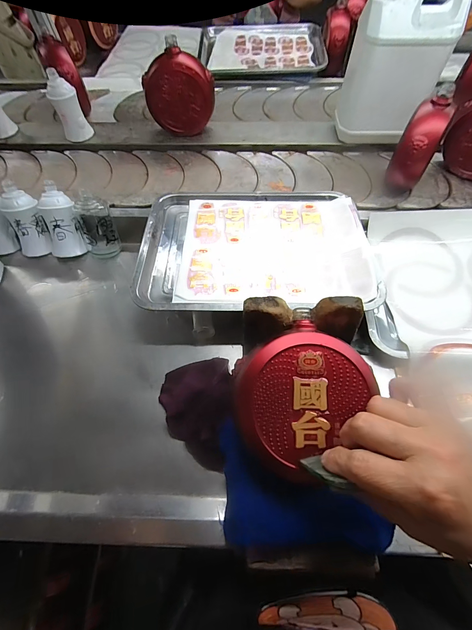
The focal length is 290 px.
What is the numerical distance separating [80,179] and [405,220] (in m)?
0.656

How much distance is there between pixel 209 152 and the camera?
2.080 feet

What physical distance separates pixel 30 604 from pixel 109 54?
142.5cm

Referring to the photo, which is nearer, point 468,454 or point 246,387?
point 468,454

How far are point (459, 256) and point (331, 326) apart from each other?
356 millimetres

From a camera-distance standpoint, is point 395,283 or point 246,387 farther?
point 395,283

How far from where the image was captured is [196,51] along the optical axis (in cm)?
83.6

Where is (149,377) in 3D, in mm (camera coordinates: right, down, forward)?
(-122, 88, 405)

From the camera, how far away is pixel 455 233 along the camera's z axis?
51.2cm

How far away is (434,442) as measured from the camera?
17.9 cm

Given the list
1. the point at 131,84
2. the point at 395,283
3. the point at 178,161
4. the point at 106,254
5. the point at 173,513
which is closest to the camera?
the point at 173,513

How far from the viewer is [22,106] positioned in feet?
2.477

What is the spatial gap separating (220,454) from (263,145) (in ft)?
2.048

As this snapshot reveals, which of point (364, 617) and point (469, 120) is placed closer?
point (364, 617)

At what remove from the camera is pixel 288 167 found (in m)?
0.609

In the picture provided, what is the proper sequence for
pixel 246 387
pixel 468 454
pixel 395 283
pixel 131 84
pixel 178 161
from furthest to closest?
1. pixel 131 84
2. pixel 178 161
3. pixel 395 283
4. pixel 246 387
5. pixel 468 454

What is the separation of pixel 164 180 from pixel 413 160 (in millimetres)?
459

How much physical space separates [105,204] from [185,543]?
1.629ft

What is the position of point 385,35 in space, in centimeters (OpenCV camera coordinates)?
(24.5, -45.9, 47.4)

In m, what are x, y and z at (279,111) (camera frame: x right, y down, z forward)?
(0.108, -0.508, 0.722)

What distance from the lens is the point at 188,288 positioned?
0.414 m

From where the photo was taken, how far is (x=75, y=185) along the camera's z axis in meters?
0.599

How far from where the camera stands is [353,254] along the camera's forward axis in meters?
0.429
